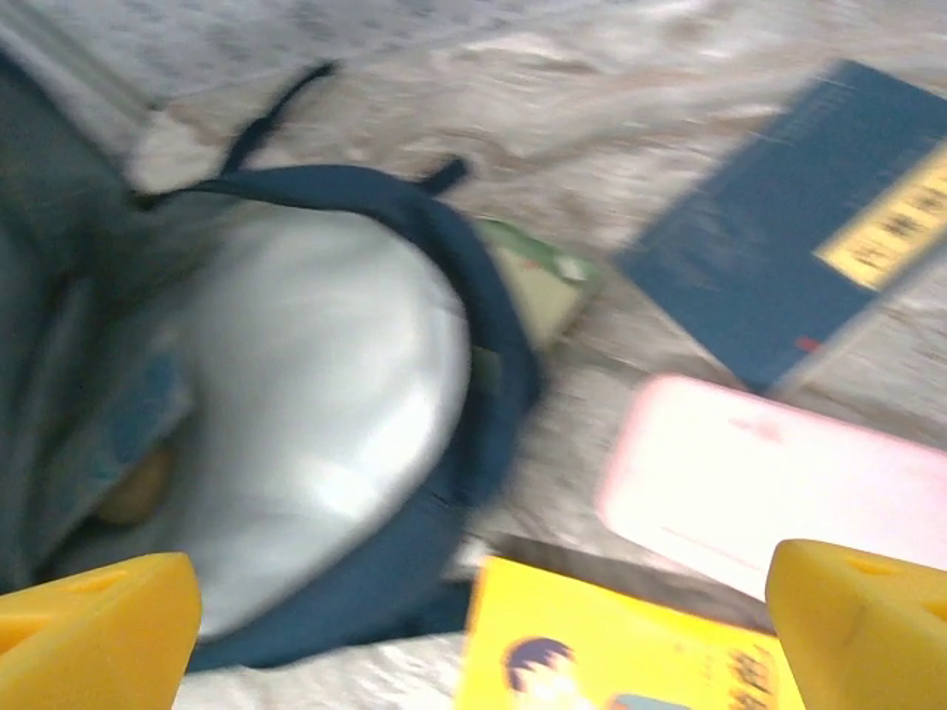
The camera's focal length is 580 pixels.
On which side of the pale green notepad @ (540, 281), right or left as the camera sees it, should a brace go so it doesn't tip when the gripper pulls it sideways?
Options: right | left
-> left
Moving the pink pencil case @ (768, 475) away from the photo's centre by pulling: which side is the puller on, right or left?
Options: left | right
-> right
